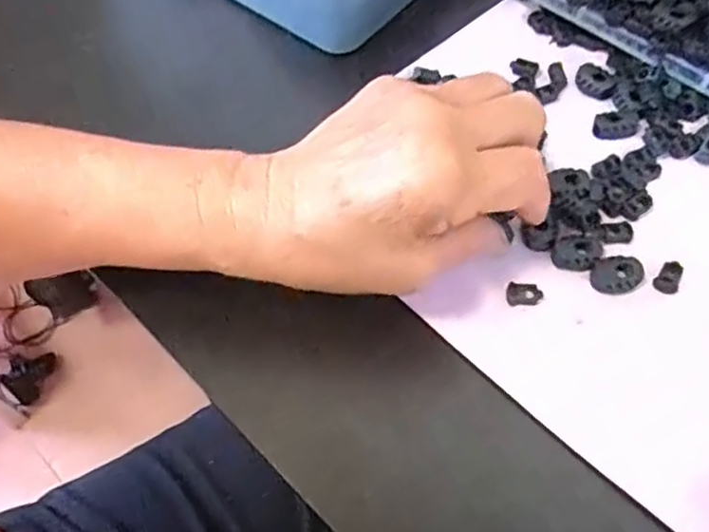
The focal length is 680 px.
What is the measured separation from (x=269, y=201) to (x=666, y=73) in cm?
23.2

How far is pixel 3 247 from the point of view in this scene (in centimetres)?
26.9

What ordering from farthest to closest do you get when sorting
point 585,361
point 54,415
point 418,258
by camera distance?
point 54,415 → point 585,361 → point 418,258

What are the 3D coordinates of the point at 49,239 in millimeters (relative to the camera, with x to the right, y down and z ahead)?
(-122, -10, 268)

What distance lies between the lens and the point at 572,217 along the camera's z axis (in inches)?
12.70

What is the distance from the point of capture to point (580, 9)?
380mm

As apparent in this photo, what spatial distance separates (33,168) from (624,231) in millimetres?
262

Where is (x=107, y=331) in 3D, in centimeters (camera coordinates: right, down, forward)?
(-40.5, 10.7, 110.3)

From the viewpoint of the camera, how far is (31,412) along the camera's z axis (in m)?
1.077

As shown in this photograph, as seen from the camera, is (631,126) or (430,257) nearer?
(430,257)

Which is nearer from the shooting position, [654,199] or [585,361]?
[585,361]

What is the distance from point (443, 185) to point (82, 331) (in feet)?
3.293

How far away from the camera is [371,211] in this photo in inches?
9.49

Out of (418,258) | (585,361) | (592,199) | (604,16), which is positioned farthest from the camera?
(604,16)

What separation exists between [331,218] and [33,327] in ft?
3.552

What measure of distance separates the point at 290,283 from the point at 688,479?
6.79 inches

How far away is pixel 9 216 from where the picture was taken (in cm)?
26.1

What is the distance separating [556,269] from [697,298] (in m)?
0.062

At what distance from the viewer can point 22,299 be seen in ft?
3.751

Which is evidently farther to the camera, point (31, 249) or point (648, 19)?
point (648, 19)

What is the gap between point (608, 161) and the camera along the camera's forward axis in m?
0.344

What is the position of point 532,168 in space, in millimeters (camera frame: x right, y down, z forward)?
(70, -38, 266)

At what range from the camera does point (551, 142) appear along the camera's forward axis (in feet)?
1.175
